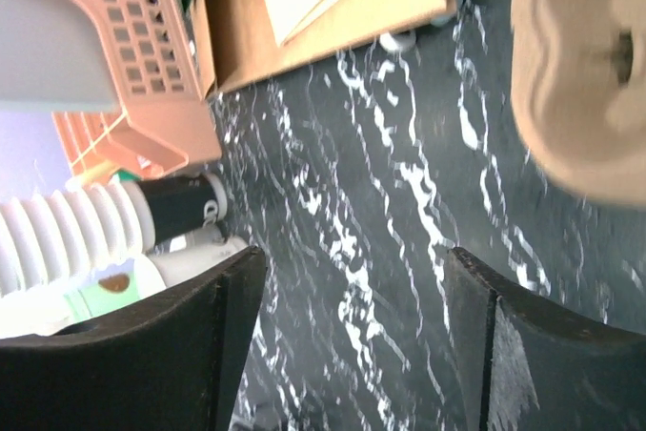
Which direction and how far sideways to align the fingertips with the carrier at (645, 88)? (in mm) About 117 mm to the right, I think.
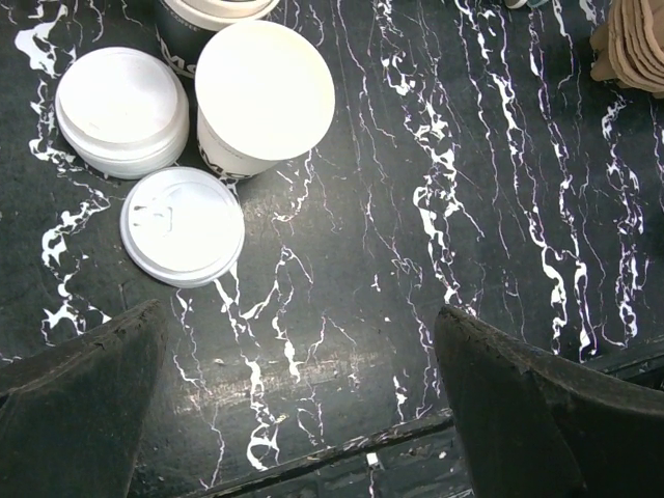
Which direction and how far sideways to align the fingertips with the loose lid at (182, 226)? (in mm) About 90 mm to the left, I think.
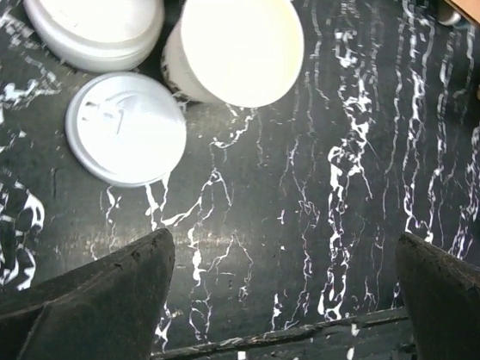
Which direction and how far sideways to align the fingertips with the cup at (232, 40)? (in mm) About 34 mm to the left, I think.
